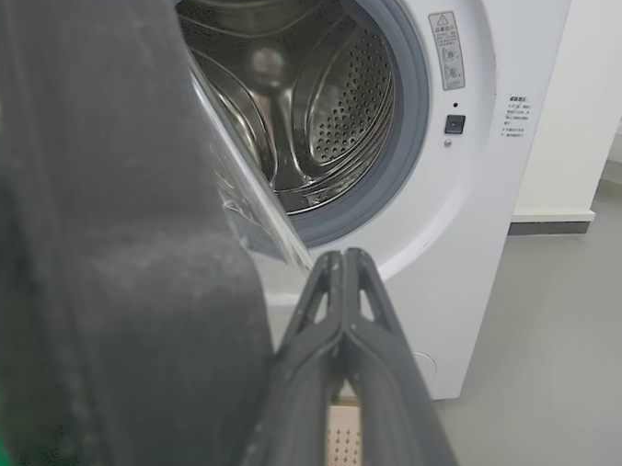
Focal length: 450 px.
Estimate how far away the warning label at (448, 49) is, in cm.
46.8
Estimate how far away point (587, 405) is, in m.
0.776
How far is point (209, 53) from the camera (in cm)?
78.0
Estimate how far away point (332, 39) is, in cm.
78.5
